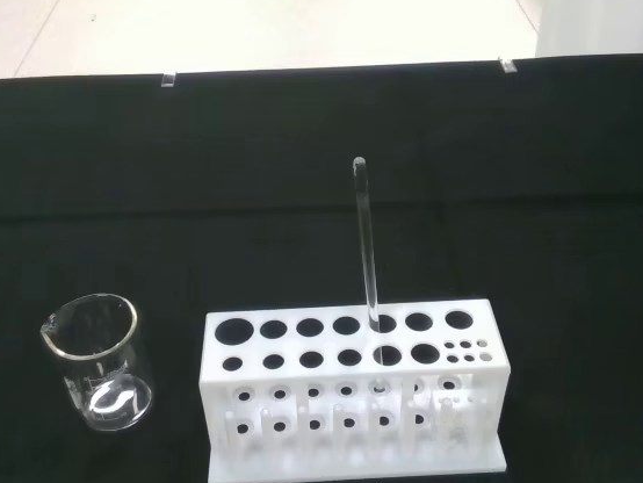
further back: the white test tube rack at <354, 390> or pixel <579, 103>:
pixel <579, 103>
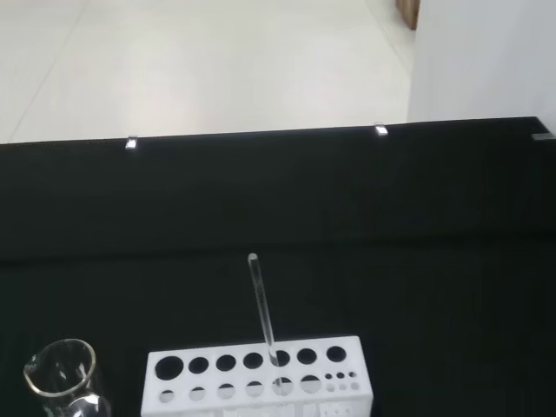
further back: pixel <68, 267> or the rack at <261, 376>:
pixel <68, 267>
